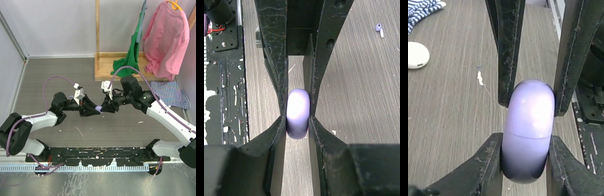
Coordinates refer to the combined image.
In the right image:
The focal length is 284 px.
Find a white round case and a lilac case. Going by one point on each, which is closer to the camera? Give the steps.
White round case: at (412, 55), depth ≈ 42.3 cm
Lilac case: at (527, 130), depth ≈ 11.1 cm
Depths: 11.1 < 42.3
Answer: lilac case
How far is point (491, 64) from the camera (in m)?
0.48
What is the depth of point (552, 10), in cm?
66.5
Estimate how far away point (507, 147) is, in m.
0.12
